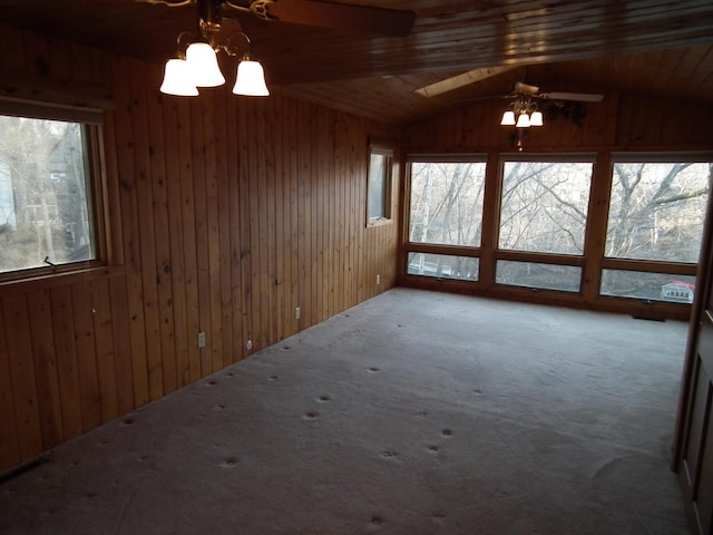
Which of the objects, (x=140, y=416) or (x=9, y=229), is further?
(x=140, y=416)

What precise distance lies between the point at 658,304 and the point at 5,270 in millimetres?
6582

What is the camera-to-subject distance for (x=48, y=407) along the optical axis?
2.73m

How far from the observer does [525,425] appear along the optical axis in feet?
10.4

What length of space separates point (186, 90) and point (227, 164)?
2245 millimetres

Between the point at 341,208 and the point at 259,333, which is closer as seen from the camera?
the point at 259,333

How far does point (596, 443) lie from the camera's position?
2975 mm

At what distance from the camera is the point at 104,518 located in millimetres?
2225

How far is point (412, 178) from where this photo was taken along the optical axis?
7156 mm

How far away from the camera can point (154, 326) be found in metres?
3.37

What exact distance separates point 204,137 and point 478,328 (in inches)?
136

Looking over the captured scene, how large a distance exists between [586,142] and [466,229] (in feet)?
6.28

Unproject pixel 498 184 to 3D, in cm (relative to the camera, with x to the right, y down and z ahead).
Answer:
(199, -116, 659)

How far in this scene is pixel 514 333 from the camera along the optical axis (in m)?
5.09

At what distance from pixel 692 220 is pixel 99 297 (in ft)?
20.7

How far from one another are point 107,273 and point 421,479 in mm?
2273

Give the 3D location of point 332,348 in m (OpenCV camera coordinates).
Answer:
(-0.23, 0.78, 4.53)

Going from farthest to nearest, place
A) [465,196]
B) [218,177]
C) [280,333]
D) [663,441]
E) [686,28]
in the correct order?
1. [465,196]
2. [280,333]
3. [218,177]
4. [663,441]
5. [686,28]

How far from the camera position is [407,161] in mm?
7023

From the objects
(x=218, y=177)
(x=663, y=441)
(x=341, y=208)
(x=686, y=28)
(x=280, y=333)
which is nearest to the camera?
(x=686, y=28)

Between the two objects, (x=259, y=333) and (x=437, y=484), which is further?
(x=259, y=333)

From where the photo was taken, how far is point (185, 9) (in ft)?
7.22

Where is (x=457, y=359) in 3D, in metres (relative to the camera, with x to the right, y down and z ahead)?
(0.92, 0.84, 4.31)
